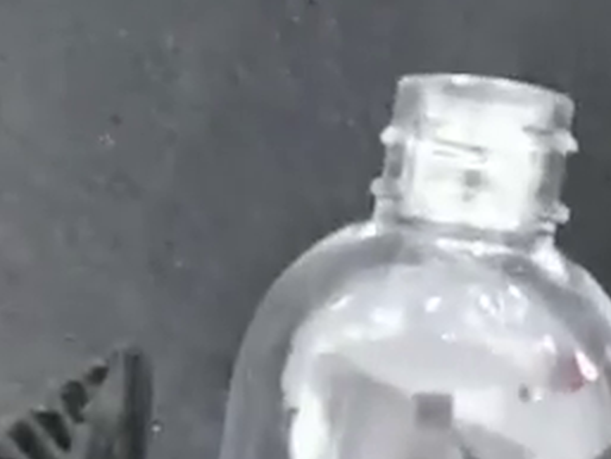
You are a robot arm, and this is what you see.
Is the gap between the camera and point (8,93) smaller than 10 centimetres? (Y/N)
N
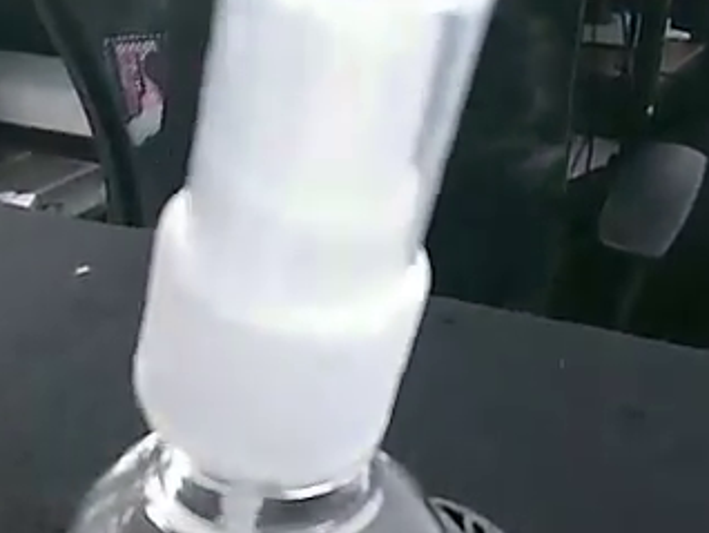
Is the gap between the camera and point (74,257) smaller than 90 centimetres? (Y/N)
Y
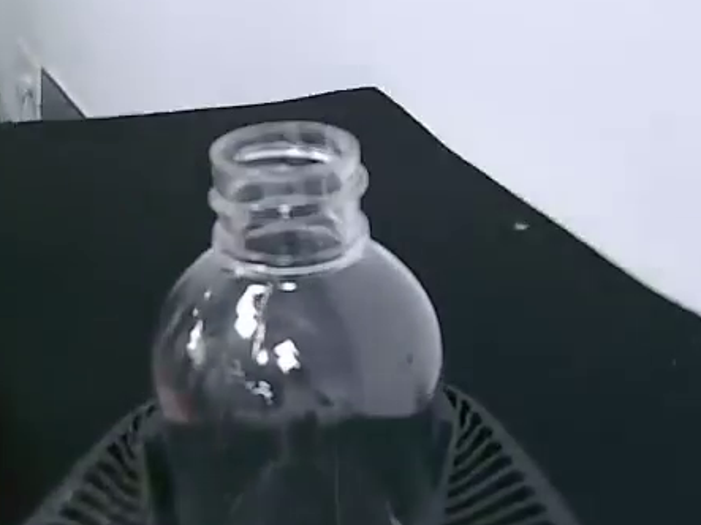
Is the gap between the camera and point (575,21) smaller than 30 centimetres? (Y/N)
N
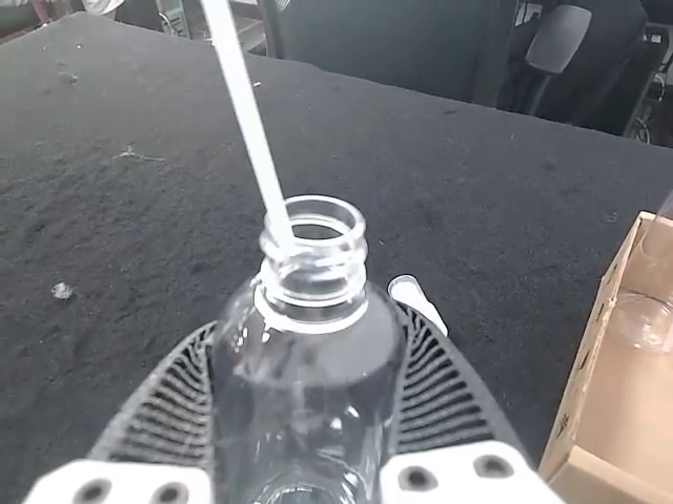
Is the gap between the camera and point (346,357) smaller than 21 centimetres? (Y/N)
Y
